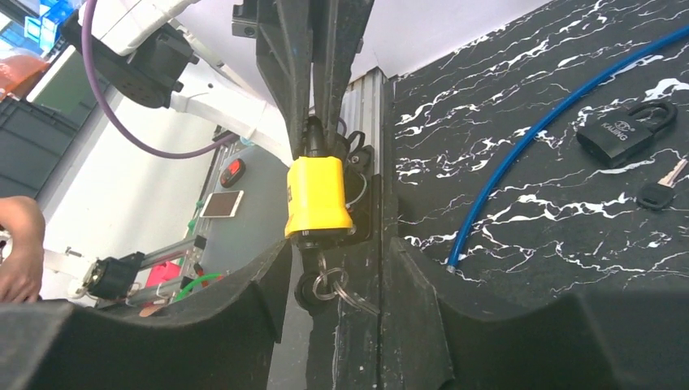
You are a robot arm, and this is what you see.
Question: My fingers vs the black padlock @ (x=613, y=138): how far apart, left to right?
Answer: 31 cm right

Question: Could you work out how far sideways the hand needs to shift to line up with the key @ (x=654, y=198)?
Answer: 33 cm right

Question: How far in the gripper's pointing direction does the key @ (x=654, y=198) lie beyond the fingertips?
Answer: 14 cm

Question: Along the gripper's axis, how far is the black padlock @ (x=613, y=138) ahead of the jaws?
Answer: 21 cm

